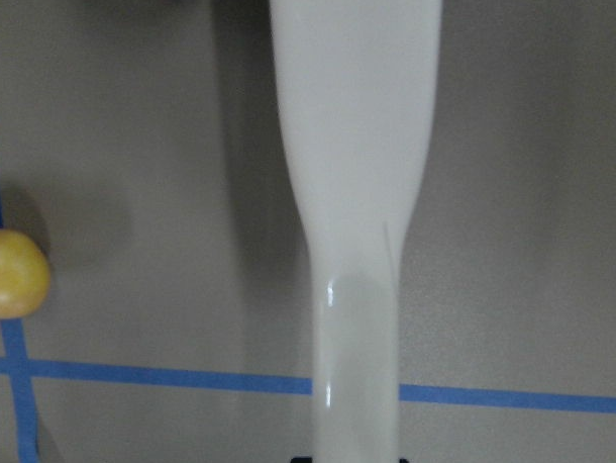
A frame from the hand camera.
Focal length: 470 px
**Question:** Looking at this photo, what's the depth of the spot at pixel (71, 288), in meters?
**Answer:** Approximately 0.204 m

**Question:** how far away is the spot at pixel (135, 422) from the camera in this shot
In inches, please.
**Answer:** Approximately 9.2 in

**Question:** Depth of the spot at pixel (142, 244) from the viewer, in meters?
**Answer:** Approximately 0.196 m

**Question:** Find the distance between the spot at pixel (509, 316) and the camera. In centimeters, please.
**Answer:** Approximately 21.1 cm

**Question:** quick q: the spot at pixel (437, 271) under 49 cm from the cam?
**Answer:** Yep

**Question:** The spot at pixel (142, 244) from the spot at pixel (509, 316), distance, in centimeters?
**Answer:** Approximately 16.5 cm

